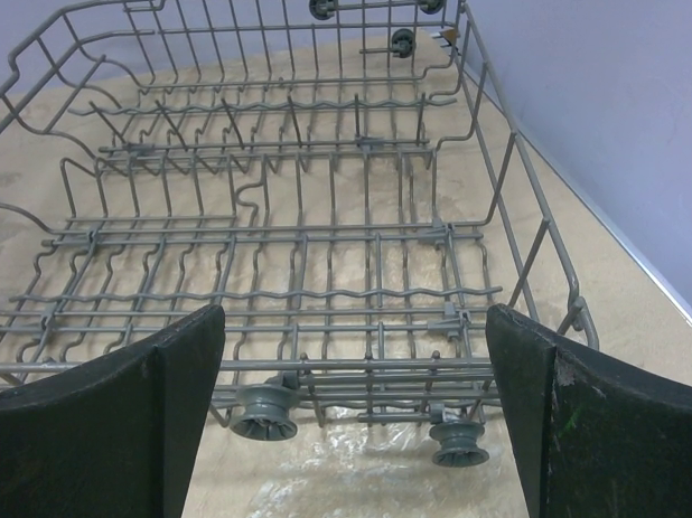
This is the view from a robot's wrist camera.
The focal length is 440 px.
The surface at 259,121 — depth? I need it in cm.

About 48.4cm.

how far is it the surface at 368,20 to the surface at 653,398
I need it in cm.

Around 62.9cm.

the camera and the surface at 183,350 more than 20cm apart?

nope

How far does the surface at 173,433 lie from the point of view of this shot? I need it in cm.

That's 10.9cm.

